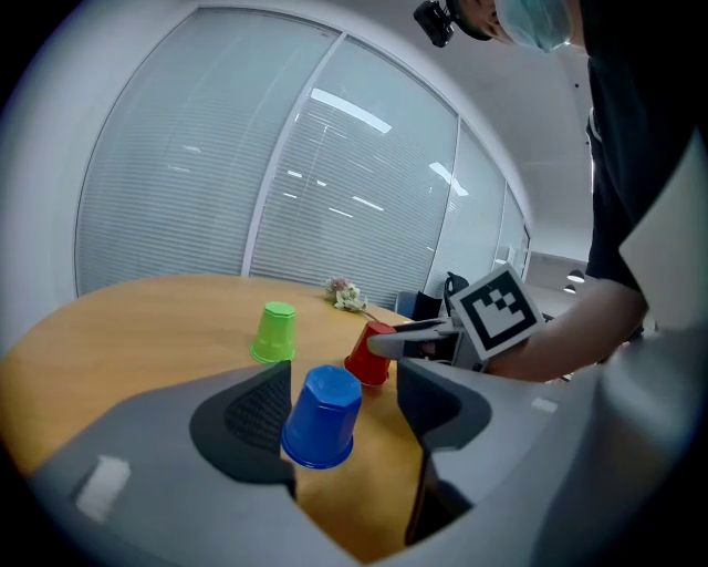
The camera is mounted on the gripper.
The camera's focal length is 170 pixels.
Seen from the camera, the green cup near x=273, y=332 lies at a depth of 22.0 cm.
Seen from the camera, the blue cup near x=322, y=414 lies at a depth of 9.6 cm.
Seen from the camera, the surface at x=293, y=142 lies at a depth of 61.3 cm.
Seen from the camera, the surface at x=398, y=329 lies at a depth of 25.9 cm.
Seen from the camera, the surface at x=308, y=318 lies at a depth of 42.1 cm.
